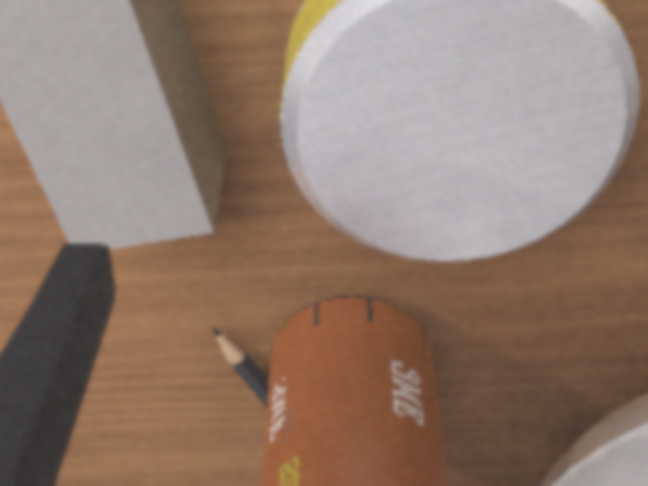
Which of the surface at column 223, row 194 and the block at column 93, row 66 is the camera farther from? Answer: surface at column 223, row 194
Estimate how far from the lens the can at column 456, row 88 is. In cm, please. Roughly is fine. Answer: 20
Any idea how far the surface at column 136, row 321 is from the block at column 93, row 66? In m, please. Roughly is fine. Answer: 0.12
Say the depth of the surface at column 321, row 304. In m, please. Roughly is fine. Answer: 0.28
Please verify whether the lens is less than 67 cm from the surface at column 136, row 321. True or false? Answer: True
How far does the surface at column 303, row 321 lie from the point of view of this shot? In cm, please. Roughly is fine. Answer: 28
